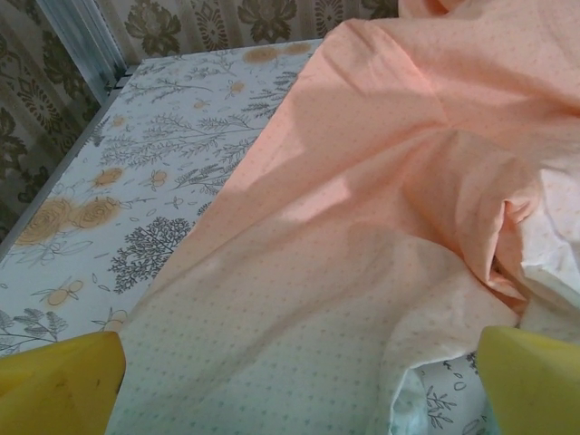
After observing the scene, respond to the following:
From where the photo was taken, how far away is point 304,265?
0.190m

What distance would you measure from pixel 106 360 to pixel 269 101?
0.894ft

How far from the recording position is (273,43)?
43.1cm

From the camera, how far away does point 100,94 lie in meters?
0.448

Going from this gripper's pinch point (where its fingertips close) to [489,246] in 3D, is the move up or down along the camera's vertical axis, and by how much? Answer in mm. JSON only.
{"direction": "up", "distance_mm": 23}

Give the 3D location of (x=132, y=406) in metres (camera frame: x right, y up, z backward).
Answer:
(-0.073, -0.086, -0.159)

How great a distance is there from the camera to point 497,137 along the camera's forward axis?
21.3 cm

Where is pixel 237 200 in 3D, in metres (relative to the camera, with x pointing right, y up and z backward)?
(-0.033, 0.010, -0.213)

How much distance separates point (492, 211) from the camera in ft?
0.461

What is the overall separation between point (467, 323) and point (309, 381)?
7.1 cm

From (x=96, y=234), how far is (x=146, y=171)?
6.4cm

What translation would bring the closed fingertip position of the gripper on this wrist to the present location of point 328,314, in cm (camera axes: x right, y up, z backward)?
(1.5, -1.2, -7.4)

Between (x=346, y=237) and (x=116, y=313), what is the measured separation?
0.446 ft

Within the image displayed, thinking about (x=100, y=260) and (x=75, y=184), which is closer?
(x=100, y=260)

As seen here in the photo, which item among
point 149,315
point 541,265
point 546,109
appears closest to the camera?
point 541,265

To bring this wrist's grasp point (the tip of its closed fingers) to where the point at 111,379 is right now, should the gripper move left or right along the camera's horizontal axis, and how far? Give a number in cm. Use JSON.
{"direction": "left", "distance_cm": 4.8}

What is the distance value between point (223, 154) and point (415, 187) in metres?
0.151

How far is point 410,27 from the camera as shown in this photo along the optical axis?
215 millimetres

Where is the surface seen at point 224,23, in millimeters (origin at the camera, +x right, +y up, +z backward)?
(-82, 233, -418)

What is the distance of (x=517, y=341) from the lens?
7.9 centimetres

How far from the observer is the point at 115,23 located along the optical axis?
16.69 inches

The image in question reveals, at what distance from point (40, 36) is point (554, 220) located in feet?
1.579

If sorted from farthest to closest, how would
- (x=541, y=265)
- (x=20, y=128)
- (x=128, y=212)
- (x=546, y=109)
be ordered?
(x=20, y=128) → (x=128, y=212) → (x=546, y=109) → (x=541, y=265)

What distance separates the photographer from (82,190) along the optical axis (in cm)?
27.3

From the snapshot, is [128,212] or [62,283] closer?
[62,283]

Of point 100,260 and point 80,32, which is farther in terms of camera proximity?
point 80,32

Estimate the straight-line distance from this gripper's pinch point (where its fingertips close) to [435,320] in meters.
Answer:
0.074
